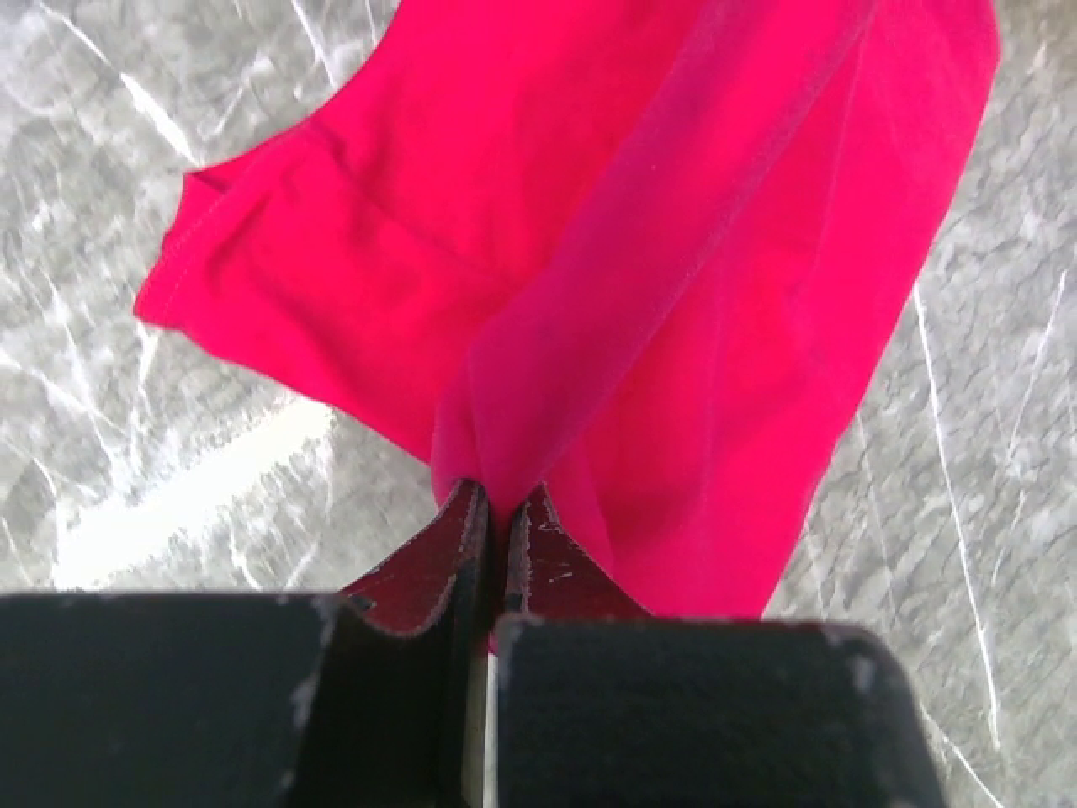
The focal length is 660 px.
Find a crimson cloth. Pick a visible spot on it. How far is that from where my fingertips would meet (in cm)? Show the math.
Where the fingertips would meet: pixel (509, 486), depth ~ 14.9 cm
Crimson cloth: pixel (409, 270), depth ~ 23.3 cm
Forward = object depth - fingertip depth = 23.3 - 14.9 = 8.4 cm
Right of the fingertips ~ -3.9 cm
Down from the fingertips ~ -6.7 cm
Total distance = sqrt(forward**2 + right**2 + down**2) = sqrt(8.4**2 + (-3.9)**2 + (-6.7)**2) = 11.4 cm
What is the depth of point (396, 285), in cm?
23.2
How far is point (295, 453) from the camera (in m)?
0.23
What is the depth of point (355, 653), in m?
0.04
